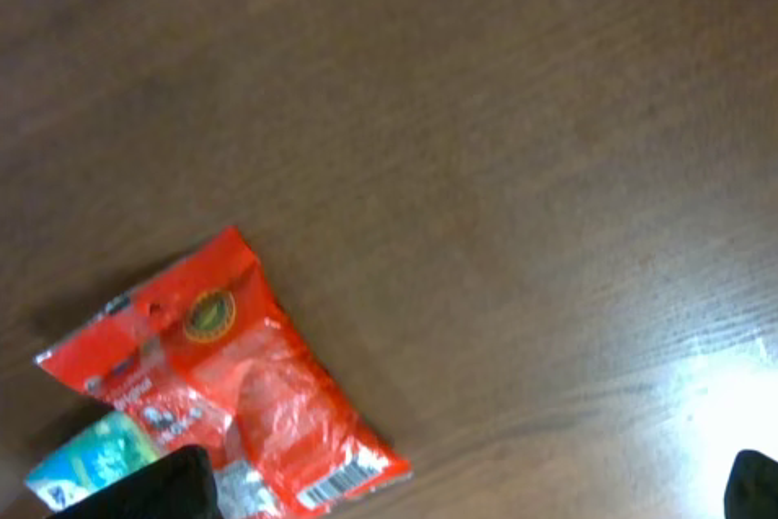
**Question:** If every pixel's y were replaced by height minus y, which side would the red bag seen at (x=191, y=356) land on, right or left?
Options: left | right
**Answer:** left

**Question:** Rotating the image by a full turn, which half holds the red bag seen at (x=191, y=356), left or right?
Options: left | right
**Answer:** left

